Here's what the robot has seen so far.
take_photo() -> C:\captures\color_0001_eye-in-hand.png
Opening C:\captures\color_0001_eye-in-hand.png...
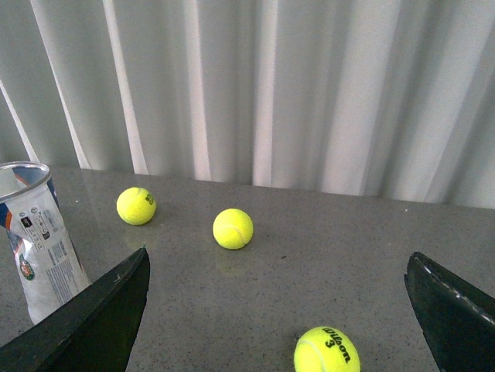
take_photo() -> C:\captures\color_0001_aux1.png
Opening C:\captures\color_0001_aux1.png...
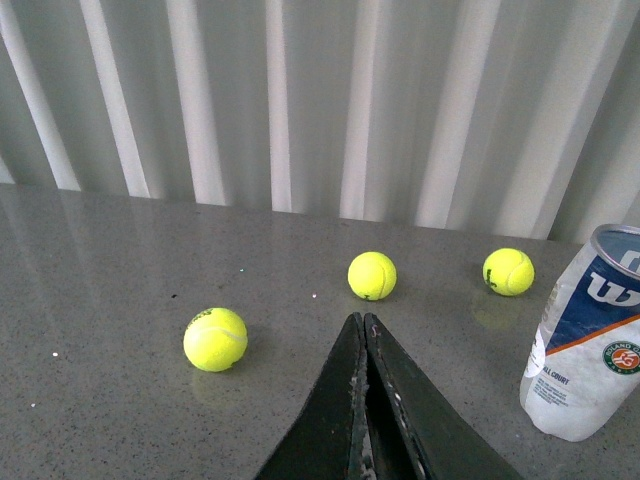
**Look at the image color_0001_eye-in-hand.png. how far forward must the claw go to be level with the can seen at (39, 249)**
6.3 inches.

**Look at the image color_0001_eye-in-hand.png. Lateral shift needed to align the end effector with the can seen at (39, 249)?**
Left 8.6 inches.

